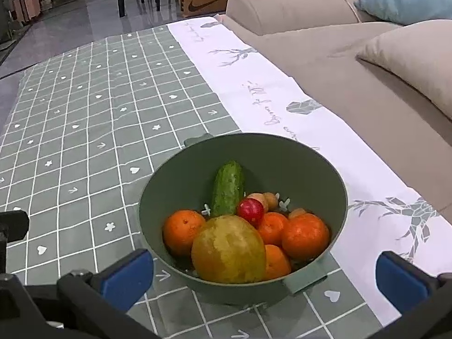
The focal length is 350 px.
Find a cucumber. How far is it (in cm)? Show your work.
Position in the image: (228, 187)
Edge pixels: (212, 187), (244, 192)
Span in the image = sqrt((244 - 212)**2 + (192 - 187)**2) = 32 px
Actual span ~ 3.6 cm
Distance from the camera = focal length * actual span / span in the image = 350 * 3.6 / 32 = 39.4 cm
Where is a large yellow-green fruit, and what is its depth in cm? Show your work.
Position in the image: (228, 250)
Edge pixels: (191, 249), (265, 249)
Span in the image = 265 - 191 = 74 px
Actual span ~ 6.0 cm
Distance from the camera = focal length * actual span / span in the image = 350 * 6.0 / 74 = 28.4 cm
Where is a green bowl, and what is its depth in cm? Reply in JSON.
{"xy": [317, 178], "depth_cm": 36.3}
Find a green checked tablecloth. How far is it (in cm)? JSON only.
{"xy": [86, 118], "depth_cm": 59.0}
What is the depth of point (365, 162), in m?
0.47
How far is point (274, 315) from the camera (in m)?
0.31
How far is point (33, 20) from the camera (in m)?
3.37
